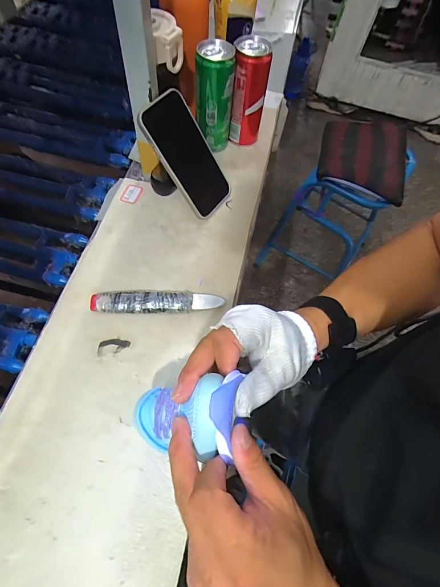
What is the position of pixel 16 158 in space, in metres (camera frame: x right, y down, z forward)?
(-0.381, -0.253, 0.595)

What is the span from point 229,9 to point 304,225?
997mm

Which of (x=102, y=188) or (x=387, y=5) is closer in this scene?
(x=102, y=188)

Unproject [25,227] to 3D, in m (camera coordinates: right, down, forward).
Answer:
(-0.330, -0.113, 0.539)

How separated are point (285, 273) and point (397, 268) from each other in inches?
37.26

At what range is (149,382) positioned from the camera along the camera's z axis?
14.64 inches

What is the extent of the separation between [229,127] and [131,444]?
0.483 metres

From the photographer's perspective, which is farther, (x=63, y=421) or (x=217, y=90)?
(x=217, y=90)

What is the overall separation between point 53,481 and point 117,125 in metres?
0.687

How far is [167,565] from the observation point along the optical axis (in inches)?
11.80

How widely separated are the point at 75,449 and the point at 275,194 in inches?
52.58

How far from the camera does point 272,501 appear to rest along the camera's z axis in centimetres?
22.3

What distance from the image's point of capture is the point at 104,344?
15.28 inches

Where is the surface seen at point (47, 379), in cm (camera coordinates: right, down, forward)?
(-20.1, 10.0, 36.9)

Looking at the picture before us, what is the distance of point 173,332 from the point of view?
402 mm

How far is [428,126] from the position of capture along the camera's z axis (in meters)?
1.688

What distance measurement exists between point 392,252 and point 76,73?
0.772 metres

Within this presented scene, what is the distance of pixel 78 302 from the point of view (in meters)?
0.408

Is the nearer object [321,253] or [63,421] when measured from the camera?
[63,421]

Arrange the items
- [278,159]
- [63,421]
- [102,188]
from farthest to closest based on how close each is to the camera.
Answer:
1. [278,159]
2. [102,188]
3. [63,421]

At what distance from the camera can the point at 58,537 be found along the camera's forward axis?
0.995ft

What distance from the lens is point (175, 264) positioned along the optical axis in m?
0.447

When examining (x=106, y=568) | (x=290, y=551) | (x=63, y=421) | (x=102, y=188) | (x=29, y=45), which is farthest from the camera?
(x=29, y=45)
